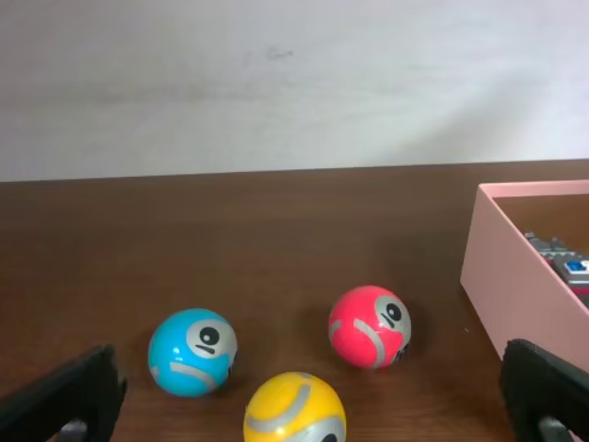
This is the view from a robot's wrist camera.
If you want to line up with the yellow ball at (293, 410), is it a left or a right move?
Answer: left
If you want to line up with the blue ball at (193, 350), is it a left or a right move?
Answer: left
If you want to line up with the red ball at (369, 324), is it a left or a right move?
Answer: right
If the end effector travels 5.9 cm straight along where it's pointed, does it stop short of the blue ball at (193, 350)?
Answer: yes
How far ahead along the tool axis is the red ball at (369, 324) from the TCP?
Answer: 14.0 cm
